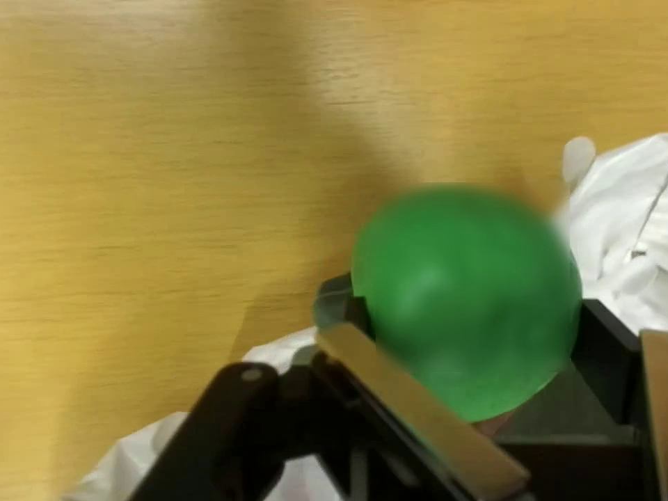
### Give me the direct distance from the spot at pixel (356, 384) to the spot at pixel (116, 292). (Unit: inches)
Looks like 9.2 in.

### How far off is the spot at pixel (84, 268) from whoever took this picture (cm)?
Around 29.9 cm.

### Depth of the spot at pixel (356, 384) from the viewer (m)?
0.106 m.

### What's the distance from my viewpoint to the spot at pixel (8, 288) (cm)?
I'd estimate 29.8 cm.

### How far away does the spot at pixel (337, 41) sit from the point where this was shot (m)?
0.291 m.

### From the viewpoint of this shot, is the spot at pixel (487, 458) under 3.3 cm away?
no

